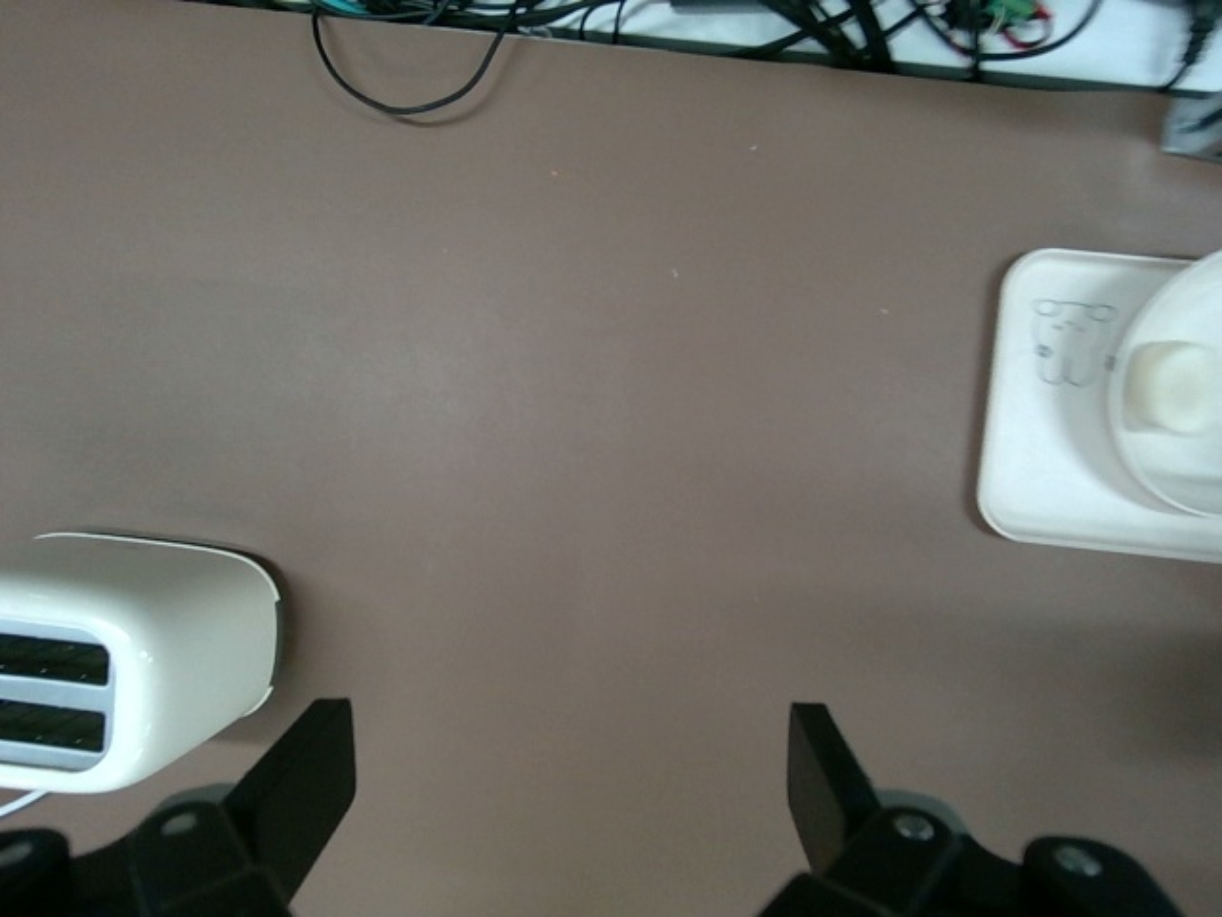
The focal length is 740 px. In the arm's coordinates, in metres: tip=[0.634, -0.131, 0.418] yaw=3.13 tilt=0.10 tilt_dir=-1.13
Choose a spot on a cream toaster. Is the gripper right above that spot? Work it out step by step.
Cream toaster: pixel (134, 652)
Spot straight below the gripper: (628, 546)
Error right in the picture ≈ -0.292 m
Error up in the picture ≈ -0.044 m
Picture right, in the arm's axes = (cos(yaw), sin(yaw)) = (cos(3.13), sin(3.13)) = (-1.000, 0.012)
Picture up, in the arm's axes = (-sin(yaw), cos(yaw)) = (-0.012, -1.000)
Move = error right * picture right + error up * picture up = -0.292 * (-1.000, 0.012) + (-0.044) * (-0.012, -1.000) = (0.293, 0.040) m
Goal = tip + move = (0.634, -0.131) + (0.293, 0.040) = (0.927, -0.091) m
Distance to move = sqrt(0.293^2 + 0.040^2) = 0.296 m
Lined up (within 0.02 m)? 0.296 >= 0.02, so no
